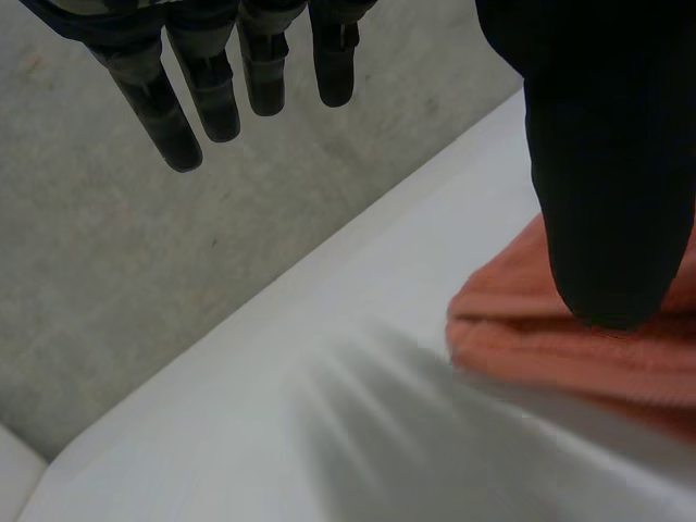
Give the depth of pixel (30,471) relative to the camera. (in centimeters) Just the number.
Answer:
52.7
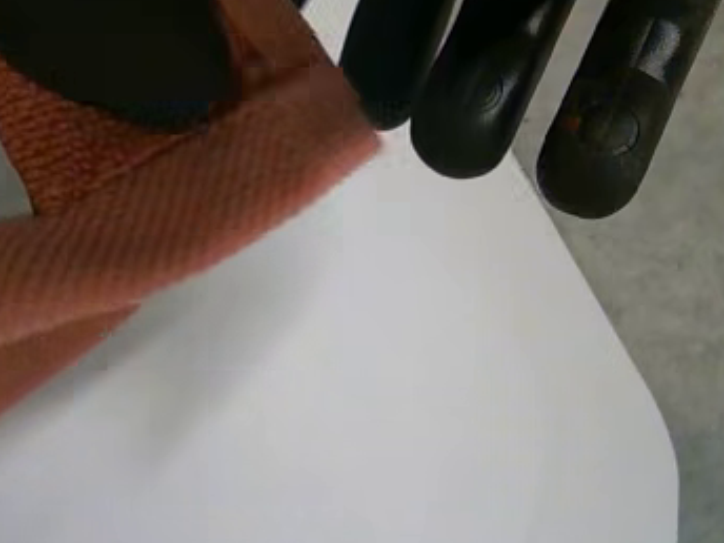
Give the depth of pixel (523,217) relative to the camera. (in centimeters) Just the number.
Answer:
53.3
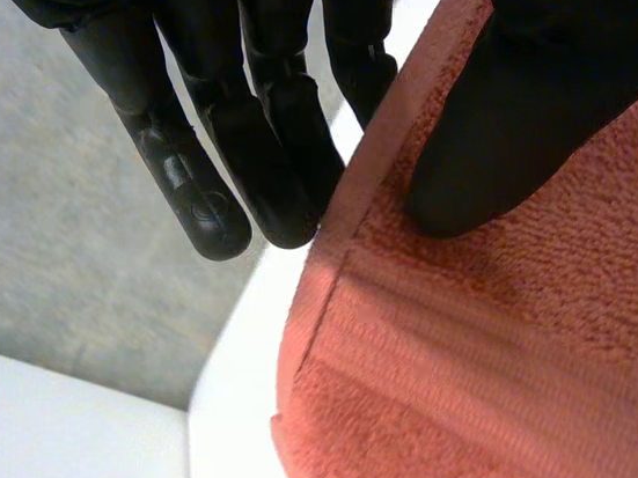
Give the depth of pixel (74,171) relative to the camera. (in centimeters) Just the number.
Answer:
49.2
